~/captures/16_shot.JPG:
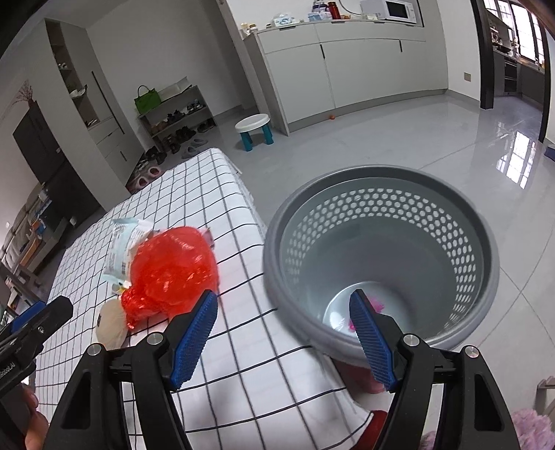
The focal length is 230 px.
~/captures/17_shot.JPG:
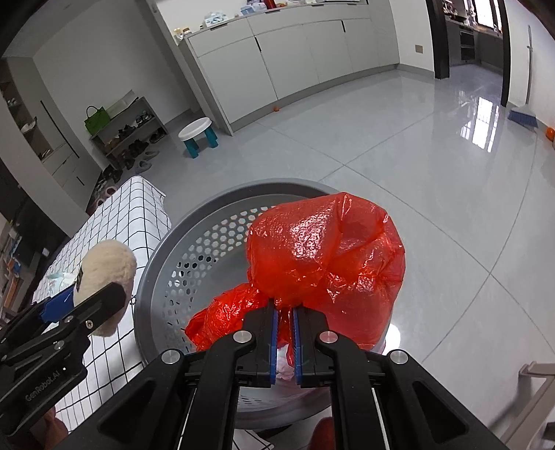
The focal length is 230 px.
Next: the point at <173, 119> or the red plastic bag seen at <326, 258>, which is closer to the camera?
red plastic bag seen at <326, 258>

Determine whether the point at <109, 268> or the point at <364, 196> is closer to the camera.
point at <109, 268>

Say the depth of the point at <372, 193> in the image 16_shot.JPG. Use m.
0.316

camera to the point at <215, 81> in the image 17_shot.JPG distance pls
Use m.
1.224

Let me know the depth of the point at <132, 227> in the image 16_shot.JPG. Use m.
0.292

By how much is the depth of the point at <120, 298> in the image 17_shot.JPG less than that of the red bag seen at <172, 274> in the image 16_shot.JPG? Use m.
0.083

